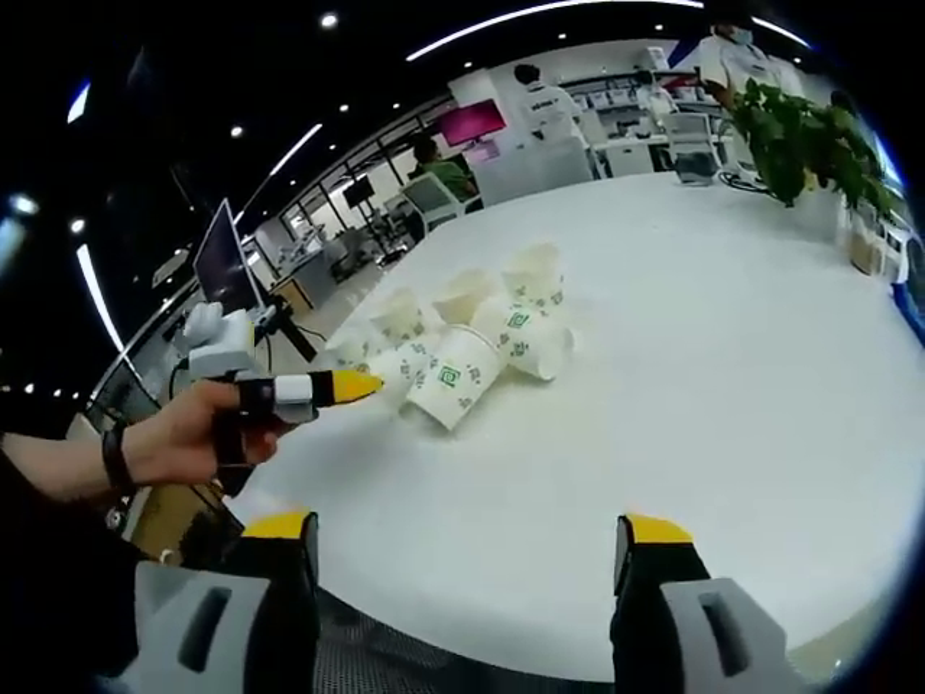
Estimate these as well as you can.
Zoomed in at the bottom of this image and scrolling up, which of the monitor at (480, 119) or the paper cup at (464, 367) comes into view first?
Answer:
the paper cup
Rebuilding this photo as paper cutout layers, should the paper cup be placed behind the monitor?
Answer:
no
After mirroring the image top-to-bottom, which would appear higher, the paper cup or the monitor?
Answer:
the paper cup
